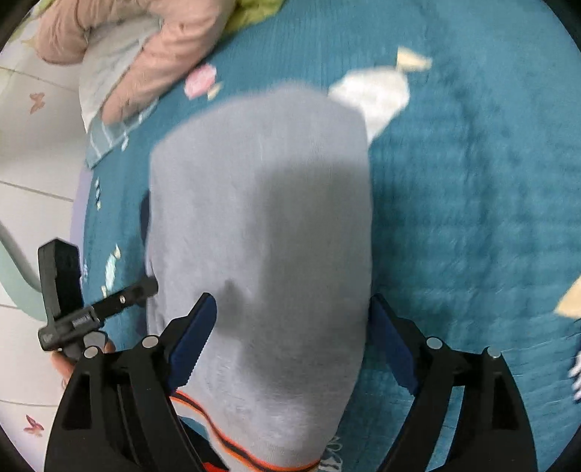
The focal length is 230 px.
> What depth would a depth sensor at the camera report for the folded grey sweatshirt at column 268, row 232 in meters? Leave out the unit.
0.140
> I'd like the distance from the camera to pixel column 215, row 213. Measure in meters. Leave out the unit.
0.164
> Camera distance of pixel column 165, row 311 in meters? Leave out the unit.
0.184
